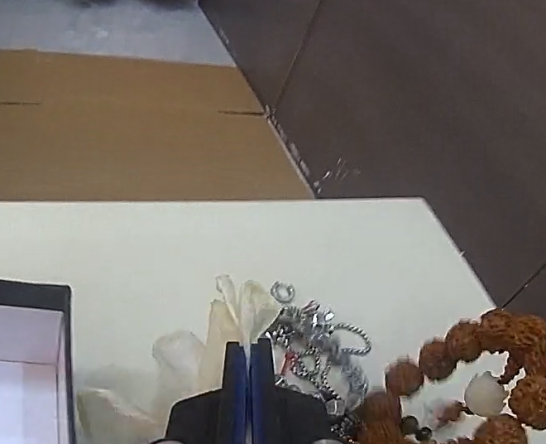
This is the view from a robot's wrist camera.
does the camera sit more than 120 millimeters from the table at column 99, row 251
Yes.
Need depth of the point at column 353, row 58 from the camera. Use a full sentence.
Along the camera's viewing axis, the point at column 353, row 58 is 988 millimeters out.
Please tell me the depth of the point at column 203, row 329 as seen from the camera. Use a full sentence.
The depth at the point at column 203, row 329 is 246 millimeters.
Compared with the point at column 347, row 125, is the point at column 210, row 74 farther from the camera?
Yes.
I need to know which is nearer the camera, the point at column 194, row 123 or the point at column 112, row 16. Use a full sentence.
Measured from the camera, the closer of the point at column 194, row 123 and the point at column 112, row 16 is the point at column 194, row 123.
